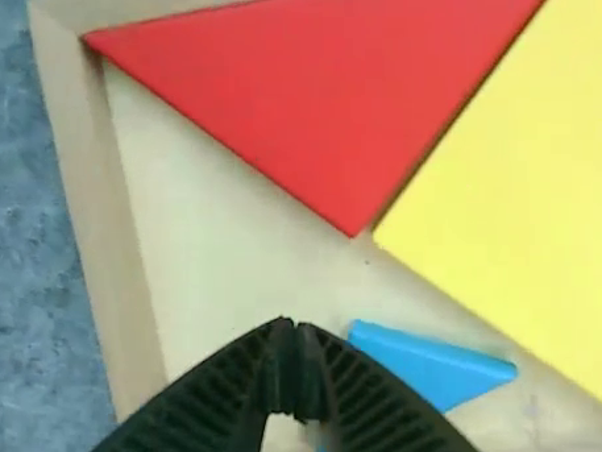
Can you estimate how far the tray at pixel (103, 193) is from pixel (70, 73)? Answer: From pixel (70, 73) to the tray at pixel (103, 193) it is 1.0 inches.
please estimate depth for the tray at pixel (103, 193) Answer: From where the picture was taken, the tray at pixel (103, 193) is about 5.1 inches away.
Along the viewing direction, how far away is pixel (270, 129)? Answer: The camera is separated from pixel (270, 129) by 4.6 inches.
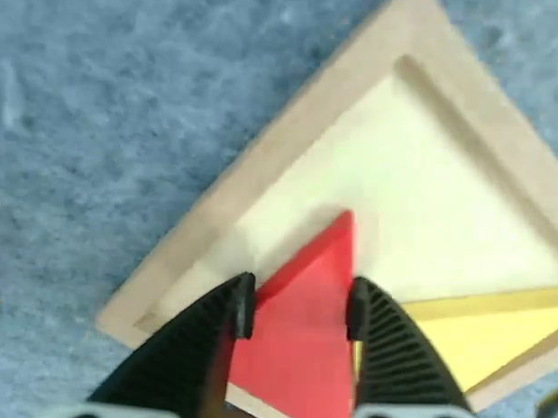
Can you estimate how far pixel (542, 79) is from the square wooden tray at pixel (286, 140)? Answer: From the square wooden tray at pixel (286, 140) to pixel (542, 79) it is 2.0 inches.
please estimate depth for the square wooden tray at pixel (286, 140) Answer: From where the picture was taken, the square wooden tray at pixel (286, 140) is about 3.3 inches away.
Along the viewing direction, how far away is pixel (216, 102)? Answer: The camera is separated from pixel (216, 102) by 3.2 inches.
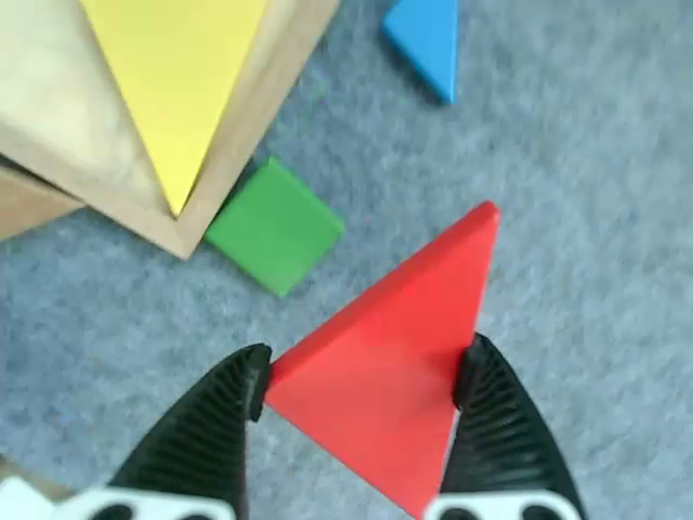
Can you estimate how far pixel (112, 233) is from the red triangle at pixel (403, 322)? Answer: From the red triangle at pixel (403, 322) to pixel (112, 233) it is 4.6 inches.
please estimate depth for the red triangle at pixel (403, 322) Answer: From where the picture was taken, the red triangle at pixel (403, 322) is about 4.6 inches away.
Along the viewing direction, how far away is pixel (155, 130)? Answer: The camera is separated from pixel (155, 130) by 6.2 inches.
